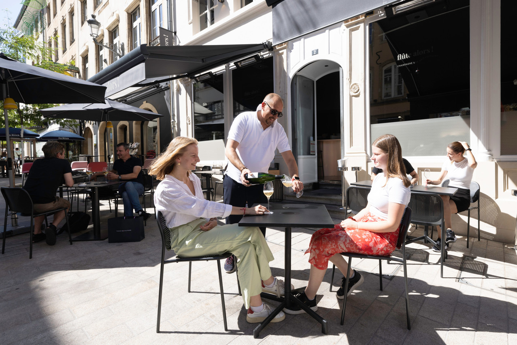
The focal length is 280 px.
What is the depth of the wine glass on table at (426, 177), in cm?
369.5
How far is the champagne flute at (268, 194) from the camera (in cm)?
205.5
